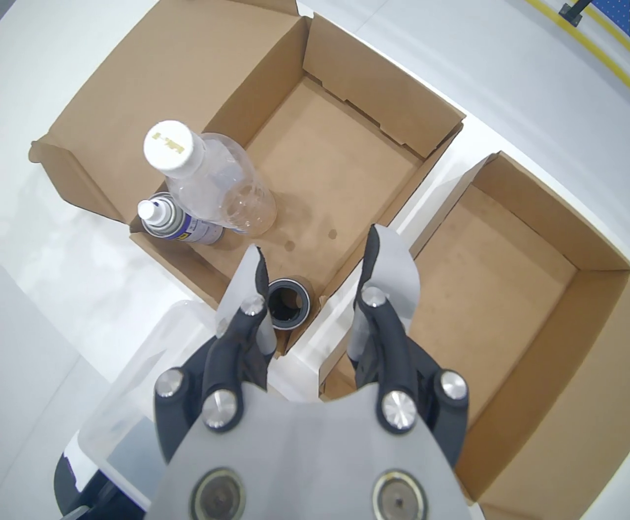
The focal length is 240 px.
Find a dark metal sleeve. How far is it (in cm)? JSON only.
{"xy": [289, 305], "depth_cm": 28.0}
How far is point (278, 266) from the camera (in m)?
0.303
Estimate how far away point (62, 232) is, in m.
0.316
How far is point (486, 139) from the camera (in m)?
0.304
